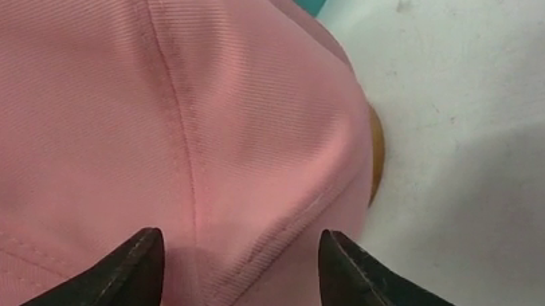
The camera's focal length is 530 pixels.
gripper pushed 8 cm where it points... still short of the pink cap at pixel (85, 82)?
No
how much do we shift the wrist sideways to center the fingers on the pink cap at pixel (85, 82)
4.3 cm left
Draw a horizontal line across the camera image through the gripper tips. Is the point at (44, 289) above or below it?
Below
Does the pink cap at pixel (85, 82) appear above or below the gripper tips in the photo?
Above
